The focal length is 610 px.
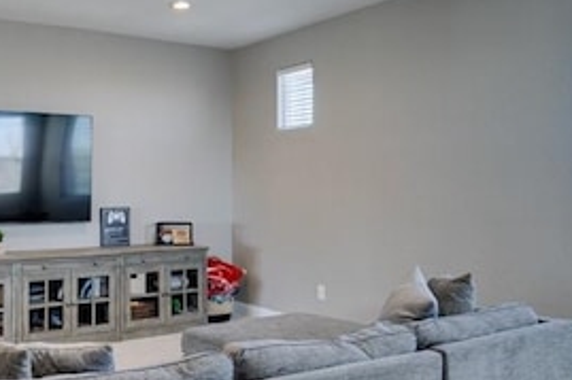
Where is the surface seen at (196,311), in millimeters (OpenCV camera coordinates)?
(-846, 1110, 5590)

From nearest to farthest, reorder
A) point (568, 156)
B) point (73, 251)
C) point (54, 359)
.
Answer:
point (54, 359) → point (568, 156) → point (73, 251)

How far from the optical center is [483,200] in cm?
455

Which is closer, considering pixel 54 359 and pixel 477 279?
pixel 54 359

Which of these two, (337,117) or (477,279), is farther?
(337,117)

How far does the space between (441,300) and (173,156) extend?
11.6 feet

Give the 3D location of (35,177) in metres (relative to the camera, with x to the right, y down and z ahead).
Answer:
(-2.17, -0.11, 4.94)

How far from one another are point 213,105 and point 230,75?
1.28 feet

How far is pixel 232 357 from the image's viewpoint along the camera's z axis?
2.06m

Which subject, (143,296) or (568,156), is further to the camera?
(143,296)

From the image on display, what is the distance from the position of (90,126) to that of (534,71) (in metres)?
3.44

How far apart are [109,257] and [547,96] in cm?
333

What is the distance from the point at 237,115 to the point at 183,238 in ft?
4.86

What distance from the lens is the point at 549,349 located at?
9.97 feet

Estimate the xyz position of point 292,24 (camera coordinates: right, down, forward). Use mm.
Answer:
(16, -1494, 5601)

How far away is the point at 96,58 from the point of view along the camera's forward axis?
541 centimetres

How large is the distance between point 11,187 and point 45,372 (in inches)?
138

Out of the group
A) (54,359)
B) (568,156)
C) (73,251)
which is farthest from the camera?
(73,251)

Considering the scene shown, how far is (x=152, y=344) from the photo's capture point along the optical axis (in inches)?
194

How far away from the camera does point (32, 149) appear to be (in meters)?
4.92

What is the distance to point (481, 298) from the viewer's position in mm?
4501

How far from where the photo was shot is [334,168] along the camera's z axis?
18.0 ft

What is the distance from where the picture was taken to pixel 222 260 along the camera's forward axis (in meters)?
6.36
